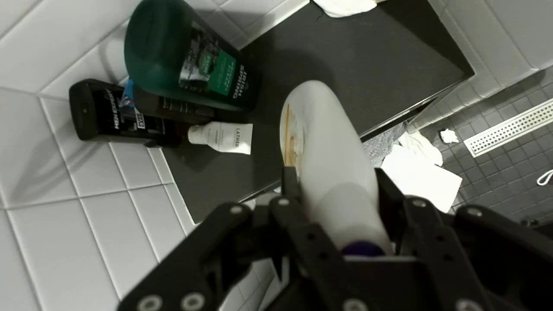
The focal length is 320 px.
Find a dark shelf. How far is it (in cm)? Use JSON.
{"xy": [367, 56], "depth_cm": 43.7}
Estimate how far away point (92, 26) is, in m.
0.319
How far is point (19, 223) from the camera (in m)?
0.295
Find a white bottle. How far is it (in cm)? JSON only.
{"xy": [328, 138], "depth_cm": 16.1}
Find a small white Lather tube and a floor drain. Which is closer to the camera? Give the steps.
Small white Lather tube: at (224, 138), depth ~ 49.6 cm
Floor drain: at (514, 127), depth ~ 119.6 cm
Compare the depths: 49.6 < 119.6
Closer to the camera: small white Lather tube
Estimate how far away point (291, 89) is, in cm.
47.3
